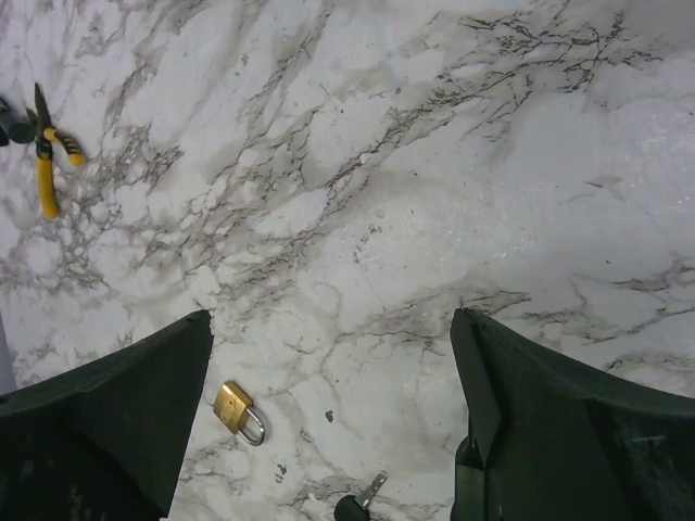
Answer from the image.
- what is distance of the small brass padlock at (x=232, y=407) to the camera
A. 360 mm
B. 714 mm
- A. 360 mm
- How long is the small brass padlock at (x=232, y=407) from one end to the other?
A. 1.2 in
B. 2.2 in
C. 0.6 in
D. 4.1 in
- B. 2.2 in
